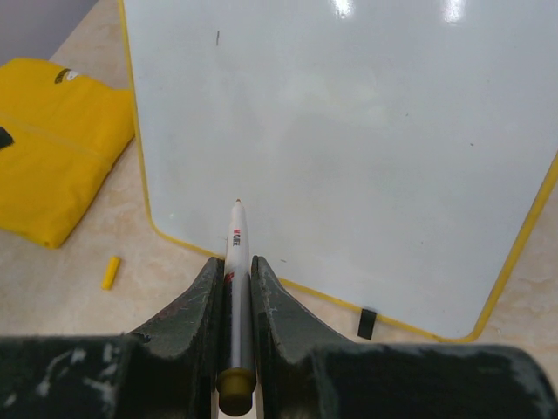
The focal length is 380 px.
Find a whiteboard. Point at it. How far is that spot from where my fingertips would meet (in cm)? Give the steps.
Where the fingertips would meet: at (239, 264), depth ≈ 14.9 cm
Whiteboard: at (370, 115), depth ≈ 26.7 cm
Ahead = object depth − fingertip depth = 26.7 − 14.9 = 11.8 cm
Right of the fingertips ≈ 9.0 cm
Down from the fingertips ≈ -8.9 cm
Distance = √(ahead² + right² + down²) = √(11.8² + 9.0² + (-8.9)²) = 17.3 cm
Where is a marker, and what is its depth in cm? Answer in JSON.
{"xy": [237, 381], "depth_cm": 9.5}
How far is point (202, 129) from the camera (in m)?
0.342
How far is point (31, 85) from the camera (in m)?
0.572
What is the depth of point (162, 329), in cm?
7.9
